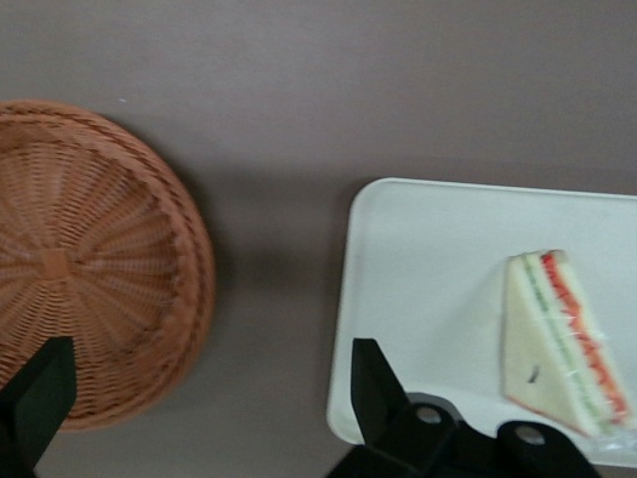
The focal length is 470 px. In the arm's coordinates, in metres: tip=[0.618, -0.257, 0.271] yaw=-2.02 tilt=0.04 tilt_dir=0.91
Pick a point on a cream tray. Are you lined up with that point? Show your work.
Cream tray: at (420, 283)
Spot straight below the gripper: (249, 204)
Gap right in the image ≈ 0.157 m
Gap up in the image ≈ -0.075 m
Image right, in the arm's axes = (cos(yaw), sin(yaw)) = (cos(-2.02), sin(-2.02)) = (-0.434, -0.901)
Image up, in the arm's axes = (-sin(yaw), cos(yaw)) = (0.901, -0.434)
Move = gap right * image right + gap up * image up = 0.157 * (-0.434, -0.901) + (-0.075) * (0.901, -0.434) = (-0.136, -0.109) m
Goal = tip + move = (0.618, -0.257) + (-0.136, -0.109) = (0.482, -0.366) m
Length of the move = sqrt((-0.136)^2 + (-0.109)^2) = 0.174 m
Lined up (within 0.02 m)? 0.174 >= 0.02, so no
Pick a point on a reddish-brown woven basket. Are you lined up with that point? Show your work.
Reddish-brown woven basket: at (38, 259)
Spot straight below the gripper: (249, 204)
Gap right in the image ≈ -0.197 m
Gap up in the image ≈ -0.048 m
Image right, in the arm's axes = (cos(yaw), sin(yaw)) = (cos(-2.02), sin(-2.02)) = (-0.434, -0.901)
Image up, in the arm's axes = (-sin(yaw), cos(yaw)) = (0.901, -0.434)
Move = gap right * image right + gap up * image up = -0.197 * (-0.434, -0.901) + (-0.048) * (0.901, -0.434) = (0.042, 0.198) m
Goal = tip + move = (0.618, -0.257) + (0.042, 0.198) = (0.660, -0.059) m
Length of the move = sqrt(0.042^2 + 0.198^2) = 0.202 m
Lined up (within 0.02 m)? 0.202 >= 0.02, so no
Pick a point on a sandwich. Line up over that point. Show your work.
Sandwich: at (564, 340)
Spot straight below the gripper: (249, 204)
Gap right in the image ≈ 0.256 m
Gap up in the image ≈ -0.102 m
Image right, in the arm's axes = (cos(yaw), sin(yaw)) = (cos(-2.02), sin(-2.02)) = (-0.434, -0.901)
Image up, in the arm's axes = (-sin(yaw), cos(yaw)) = (0.901, -0.434)
Move = gap right * image right + gap up * image up = 0.256 * (-0.434, -0.901) + (-0.102) * (0.901, -0.434) = (-0.203, -0.186) m
Goal = tip + move = (0.618, -0.257) + (-0.203, -0.186) = (0.415, -0.443) m
Length of the move = sqrt((-0.203)^2 + (-0.186)^2) = 0.275 m
Lined up to begin with (within 0.02 m)? 0.275 >= 0.02, so no
